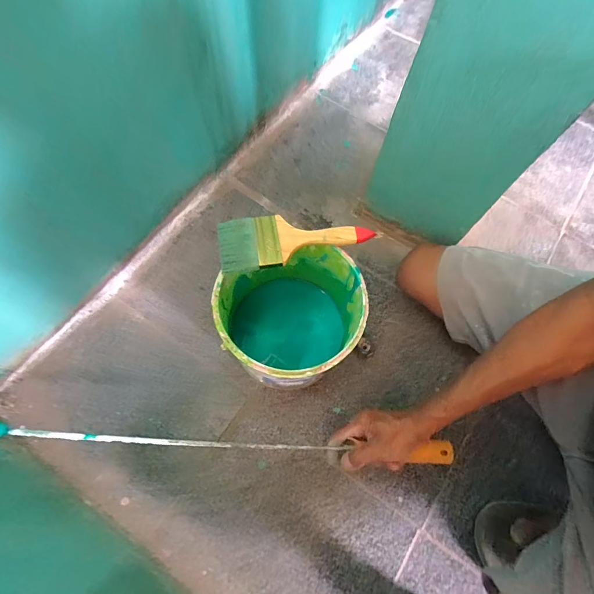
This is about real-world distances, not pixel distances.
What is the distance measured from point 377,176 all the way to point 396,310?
228mm

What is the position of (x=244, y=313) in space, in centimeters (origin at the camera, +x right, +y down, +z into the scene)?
(-8.3, 2.6, 54.4)

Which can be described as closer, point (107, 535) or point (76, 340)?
point (107, 535)

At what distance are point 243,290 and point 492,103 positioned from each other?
0.403 metres

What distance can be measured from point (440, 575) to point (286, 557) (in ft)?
0.697

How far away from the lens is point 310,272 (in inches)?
20.67

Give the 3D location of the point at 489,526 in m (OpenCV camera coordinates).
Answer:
(0.273, 0.325, 0.485)

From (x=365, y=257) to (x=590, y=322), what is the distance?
36.5cm

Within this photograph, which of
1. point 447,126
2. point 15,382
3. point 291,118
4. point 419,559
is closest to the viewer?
point 447,126

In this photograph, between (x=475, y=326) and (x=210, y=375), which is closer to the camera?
(x=475, y=326)

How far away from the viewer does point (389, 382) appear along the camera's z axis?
0.559 meters

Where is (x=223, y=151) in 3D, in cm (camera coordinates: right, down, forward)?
(-13.7, -26.9, 63.4)

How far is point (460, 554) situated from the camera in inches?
18.81

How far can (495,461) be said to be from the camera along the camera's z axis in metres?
0.529

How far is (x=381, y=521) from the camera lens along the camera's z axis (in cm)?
48.8

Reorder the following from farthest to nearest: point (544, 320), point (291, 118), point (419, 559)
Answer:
point (291, 118) → point (419, 559) → point (544, 320)

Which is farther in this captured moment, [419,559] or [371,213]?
[371,213]

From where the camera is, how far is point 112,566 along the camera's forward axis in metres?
0.386

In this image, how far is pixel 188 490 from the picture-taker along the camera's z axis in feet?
1.613

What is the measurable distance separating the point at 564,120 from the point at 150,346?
62.0 cm

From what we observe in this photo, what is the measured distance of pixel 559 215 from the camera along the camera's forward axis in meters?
0.698

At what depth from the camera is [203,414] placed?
0.528 meters

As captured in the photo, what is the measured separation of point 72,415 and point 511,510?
665 mm
